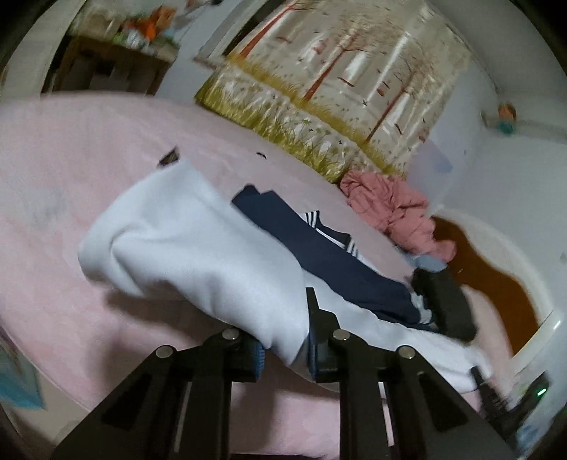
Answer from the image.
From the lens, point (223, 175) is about 48.1 centimeters away.
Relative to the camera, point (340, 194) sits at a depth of 127.3 centimeters.
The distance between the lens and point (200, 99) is 108.6 centimeters.
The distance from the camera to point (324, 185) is 118.0 centimeters.
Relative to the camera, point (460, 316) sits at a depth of 49.3 centimeters.
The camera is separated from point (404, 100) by 113.6 centimeters.
